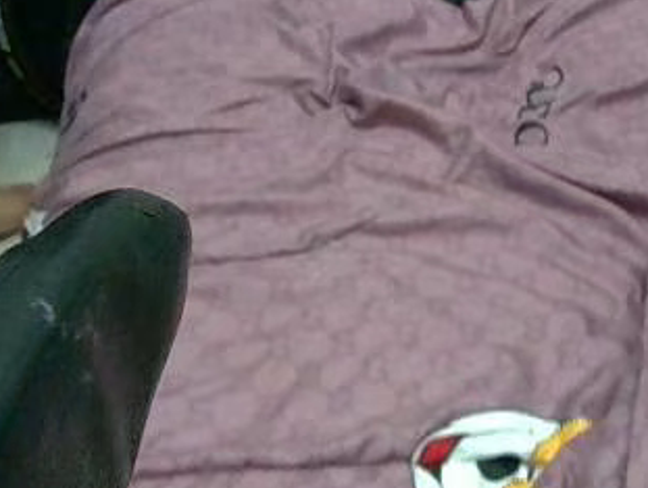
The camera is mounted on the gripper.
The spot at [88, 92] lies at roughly 63.6 cm from the camera.
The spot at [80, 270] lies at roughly 7.7 cm from the camera.
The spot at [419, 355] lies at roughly 43.1 cm from the camera.
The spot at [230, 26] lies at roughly 63.6 cm from the camera.
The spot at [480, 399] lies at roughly 41.0 cm from the camera.
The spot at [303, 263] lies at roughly 47.8 cm from the camera.
